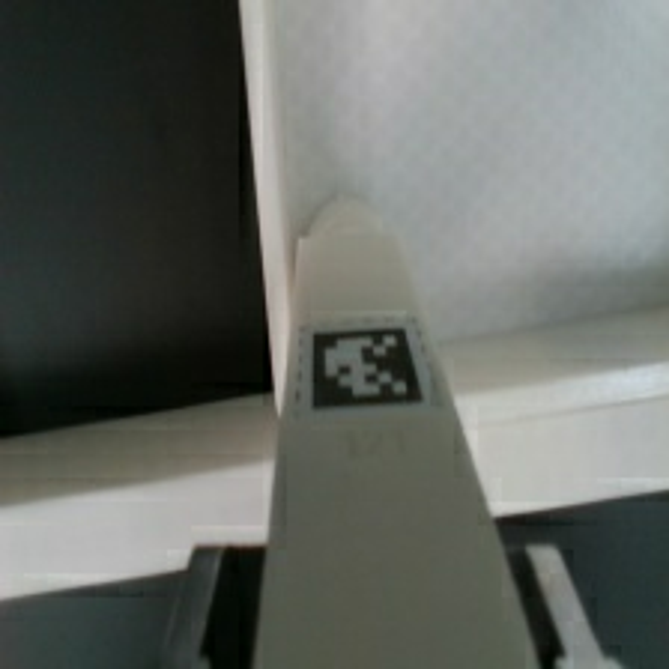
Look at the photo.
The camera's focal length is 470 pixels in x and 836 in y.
Query: Estimate the real-world distance between pixel (479, 183) and pixel (482, 64). Give it in mm.
Result: 22mm
Query: Check: pixel (628, 204) nearer than 200mm to camera?
Result: yes
Query: What's the distance to pixel (82, 601) from the camera position? Give it in mm.
Result: 199mm
Query: How much distance separates the camera from pixel (428, 276)? Give it in mm.
Result: 171mm
Query: Is pixel (482, 64) in excess of 100mm from the lens?
Result: yes
Query: Find the distance between pixel (571, 192) and the camera. Give it in mm.
Result: 166mm
